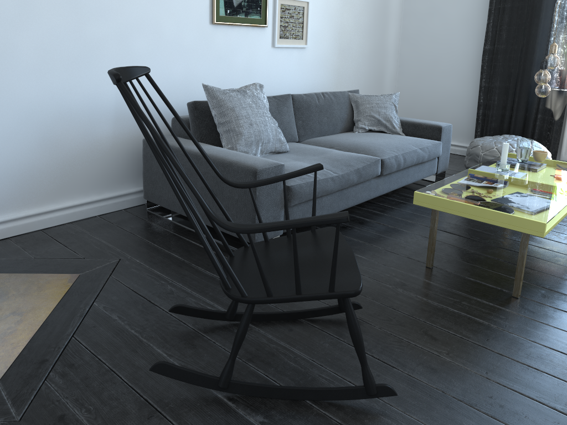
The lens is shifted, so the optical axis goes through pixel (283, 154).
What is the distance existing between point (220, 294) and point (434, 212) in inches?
44.0

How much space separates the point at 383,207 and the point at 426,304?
131cm

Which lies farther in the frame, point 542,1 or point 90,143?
point 542,1

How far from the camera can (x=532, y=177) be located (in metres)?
8.64

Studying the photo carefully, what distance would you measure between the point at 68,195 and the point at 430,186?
9005mm

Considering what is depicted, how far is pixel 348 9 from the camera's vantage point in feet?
15.4

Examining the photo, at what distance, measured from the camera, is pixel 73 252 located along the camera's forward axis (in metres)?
2.53

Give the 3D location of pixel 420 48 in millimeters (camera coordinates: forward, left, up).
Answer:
(5361, -1507, 1160)

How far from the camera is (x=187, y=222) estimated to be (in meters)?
2.98

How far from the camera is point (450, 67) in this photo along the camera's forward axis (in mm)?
5165

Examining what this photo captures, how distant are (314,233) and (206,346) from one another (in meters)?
0.57

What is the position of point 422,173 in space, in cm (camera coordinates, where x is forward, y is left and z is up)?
(385, -109, -15)

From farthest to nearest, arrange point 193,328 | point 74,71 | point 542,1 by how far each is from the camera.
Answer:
1. point 542,1
2. point 74,71
3. point 193,328

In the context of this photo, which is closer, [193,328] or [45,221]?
[193,328]

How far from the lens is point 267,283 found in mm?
1458

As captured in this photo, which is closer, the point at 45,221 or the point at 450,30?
the point at 45,221

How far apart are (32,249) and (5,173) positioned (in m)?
0.45

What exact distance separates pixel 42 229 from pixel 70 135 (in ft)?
1.85

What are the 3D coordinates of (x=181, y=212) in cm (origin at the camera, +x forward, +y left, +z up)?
(289, 60, -35)

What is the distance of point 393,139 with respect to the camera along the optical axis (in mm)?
3825

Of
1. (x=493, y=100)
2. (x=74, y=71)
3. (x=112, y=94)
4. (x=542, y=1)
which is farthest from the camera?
(x=493, y=100)

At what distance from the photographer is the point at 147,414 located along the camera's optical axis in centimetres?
145

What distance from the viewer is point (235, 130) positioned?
2939 mm
